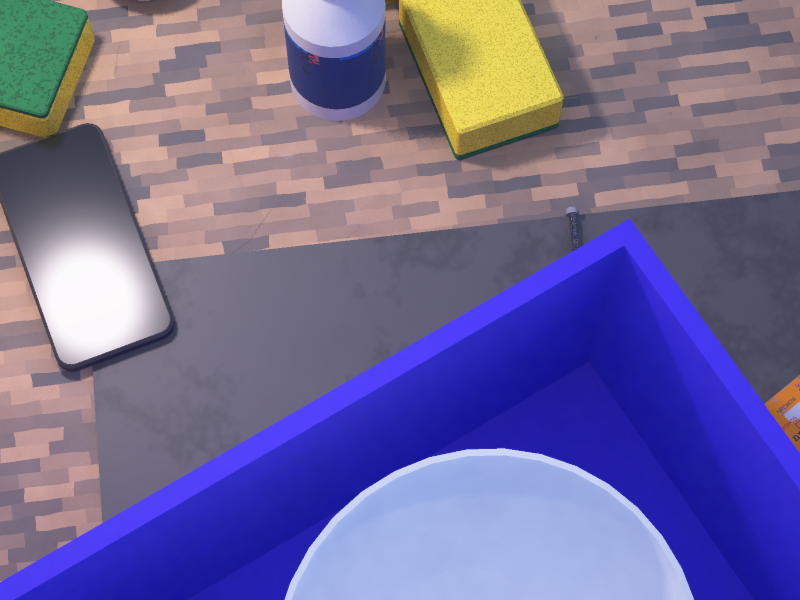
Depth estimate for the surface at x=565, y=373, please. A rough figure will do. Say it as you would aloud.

one hundred one centimetres

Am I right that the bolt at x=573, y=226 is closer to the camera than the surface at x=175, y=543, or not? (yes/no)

no

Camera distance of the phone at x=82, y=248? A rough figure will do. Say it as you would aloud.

one hundred four centimetres

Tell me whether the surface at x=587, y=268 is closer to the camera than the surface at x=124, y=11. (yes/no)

yes

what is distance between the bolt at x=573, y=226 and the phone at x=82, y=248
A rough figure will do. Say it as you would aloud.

twenty-nine centimetres

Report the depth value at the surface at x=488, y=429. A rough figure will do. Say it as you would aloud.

one hundred centimetres

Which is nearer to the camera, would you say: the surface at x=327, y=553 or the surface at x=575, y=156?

the surface at x=327, y=553

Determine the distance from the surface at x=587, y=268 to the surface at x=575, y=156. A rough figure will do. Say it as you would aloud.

twenty-two centimetres

